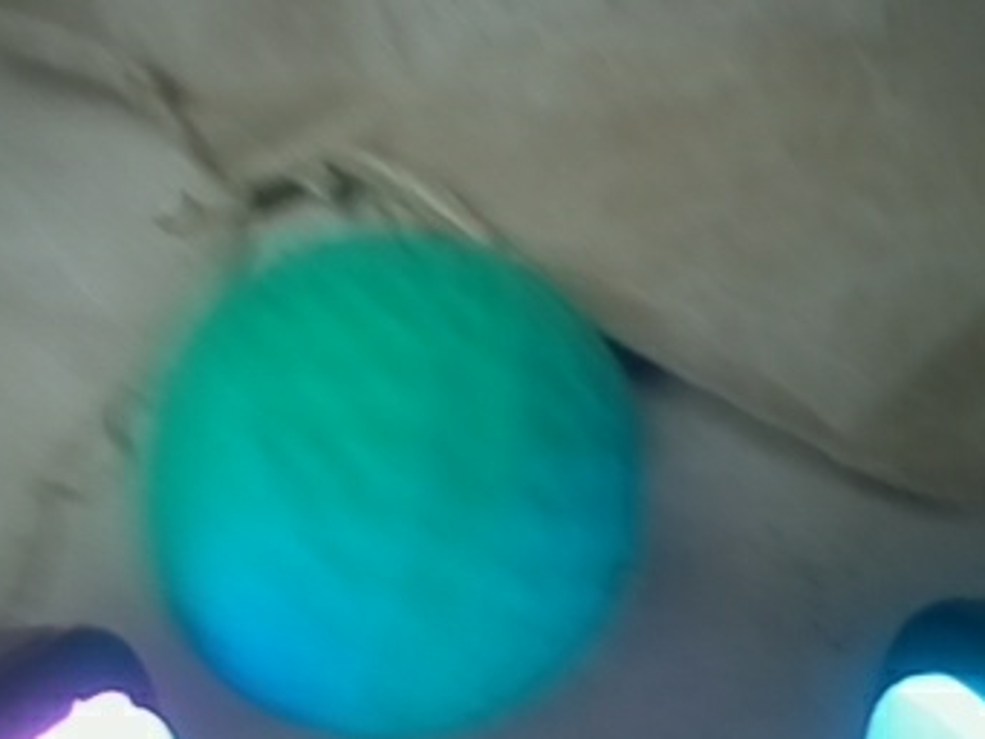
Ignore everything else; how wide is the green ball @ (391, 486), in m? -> 0.035 m
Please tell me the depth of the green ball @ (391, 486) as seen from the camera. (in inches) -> 2.4 in
